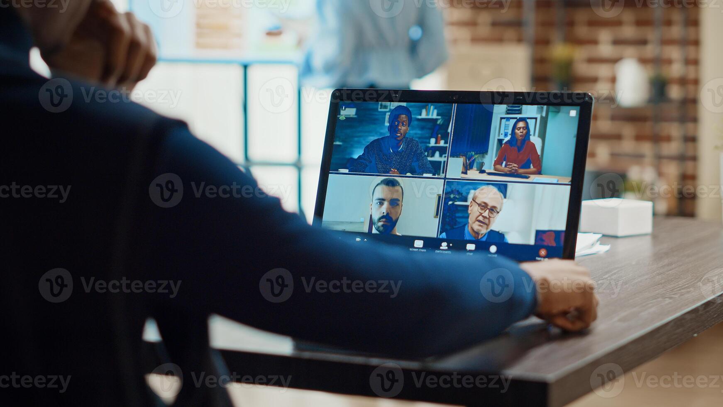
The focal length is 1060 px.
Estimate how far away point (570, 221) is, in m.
1.414
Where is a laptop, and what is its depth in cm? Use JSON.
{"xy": [457, 171], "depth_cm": 147.0}
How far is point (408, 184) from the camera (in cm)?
148.4
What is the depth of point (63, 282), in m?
0.986
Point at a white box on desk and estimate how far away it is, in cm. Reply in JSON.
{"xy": [616, 217], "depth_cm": 198.5}
